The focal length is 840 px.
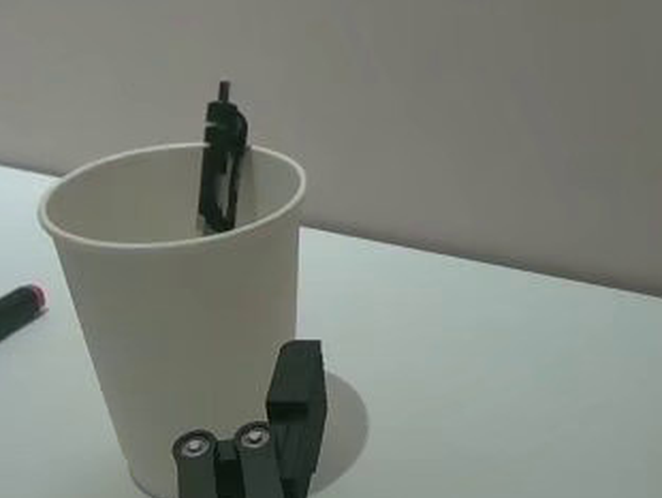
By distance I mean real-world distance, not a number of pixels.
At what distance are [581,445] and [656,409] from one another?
4.3 centimetres

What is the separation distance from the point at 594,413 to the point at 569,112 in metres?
0.155

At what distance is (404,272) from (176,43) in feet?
0.652

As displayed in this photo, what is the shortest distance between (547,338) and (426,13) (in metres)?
0.178

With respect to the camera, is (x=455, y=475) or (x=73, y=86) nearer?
(x=455, y=475)

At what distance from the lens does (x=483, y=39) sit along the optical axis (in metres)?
0.421

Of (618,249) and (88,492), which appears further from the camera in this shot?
(618,249)

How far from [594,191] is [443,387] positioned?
13.9cm

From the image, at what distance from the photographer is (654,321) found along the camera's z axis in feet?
1.349

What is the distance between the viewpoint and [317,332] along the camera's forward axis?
16.54 inches

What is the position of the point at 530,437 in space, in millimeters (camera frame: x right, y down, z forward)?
(82, 77, 342)

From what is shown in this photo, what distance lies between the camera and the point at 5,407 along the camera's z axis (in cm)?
38.3

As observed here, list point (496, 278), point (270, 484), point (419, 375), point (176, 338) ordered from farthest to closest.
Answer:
point (496, 278), point (419, 375), point (176, 338), point (270, 484)

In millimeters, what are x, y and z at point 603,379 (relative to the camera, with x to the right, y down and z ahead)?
(123, 59, 372)

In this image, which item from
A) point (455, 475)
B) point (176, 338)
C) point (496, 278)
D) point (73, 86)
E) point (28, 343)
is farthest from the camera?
point (73, 86)

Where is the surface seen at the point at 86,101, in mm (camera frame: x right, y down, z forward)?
(-160, -99, 576)

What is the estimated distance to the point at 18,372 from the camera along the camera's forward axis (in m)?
0.405

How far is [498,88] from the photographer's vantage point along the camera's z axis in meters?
0.429

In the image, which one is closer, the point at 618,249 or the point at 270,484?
the point at 270,484

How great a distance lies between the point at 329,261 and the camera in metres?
0.485

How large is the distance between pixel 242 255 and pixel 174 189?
3.00 inches

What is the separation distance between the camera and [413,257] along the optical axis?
0.485m

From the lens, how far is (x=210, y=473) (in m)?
0.153
